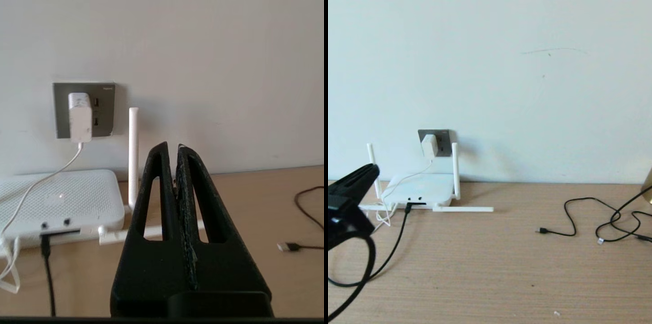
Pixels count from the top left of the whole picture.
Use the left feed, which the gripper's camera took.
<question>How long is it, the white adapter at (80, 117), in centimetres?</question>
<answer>7.5 centimetres</answer>
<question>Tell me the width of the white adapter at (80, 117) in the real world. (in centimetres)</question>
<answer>3.4 centimetres</answer>
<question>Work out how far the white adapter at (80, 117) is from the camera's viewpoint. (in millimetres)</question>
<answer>426 millimetres</answer>
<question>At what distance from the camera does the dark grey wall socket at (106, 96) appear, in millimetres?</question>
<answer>459 millimetres</answer>
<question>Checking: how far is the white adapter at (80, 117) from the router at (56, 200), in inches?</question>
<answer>5.1 inches</answer>
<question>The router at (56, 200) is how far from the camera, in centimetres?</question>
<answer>44.3 centimetres</answer>
